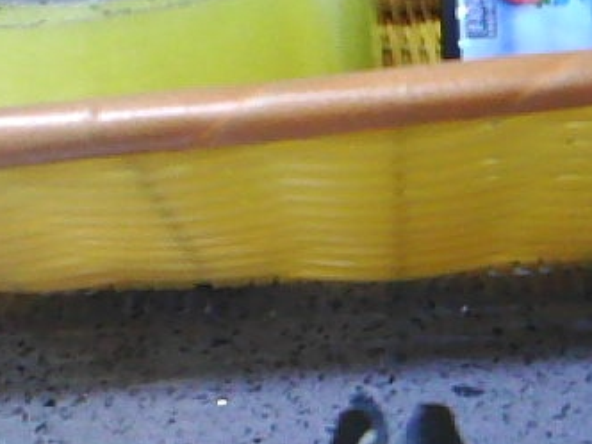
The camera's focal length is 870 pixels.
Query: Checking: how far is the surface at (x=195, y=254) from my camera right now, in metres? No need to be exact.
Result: The surface at (x=195, y=254) sits about 0.17m away.
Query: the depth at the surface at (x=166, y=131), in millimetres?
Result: Roughly 135mm from the viewpoint.
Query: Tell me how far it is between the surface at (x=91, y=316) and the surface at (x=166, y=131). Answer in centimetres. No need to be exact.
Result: Just about 8cm.
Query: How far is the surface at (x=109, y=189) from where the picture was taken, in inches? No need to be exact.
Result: It's roughly 6in from the lens.
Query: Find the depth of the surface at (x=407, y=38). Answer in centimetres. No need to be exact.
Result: Estimated at 29cm.
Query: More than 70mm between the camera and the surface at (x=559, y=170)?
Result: Yes
